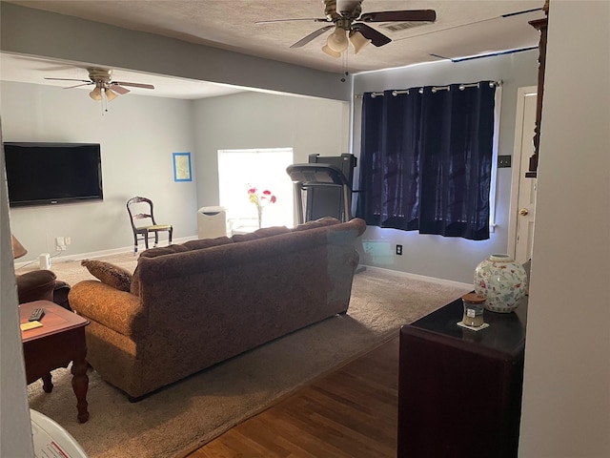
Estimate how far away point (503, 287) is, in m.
1.69
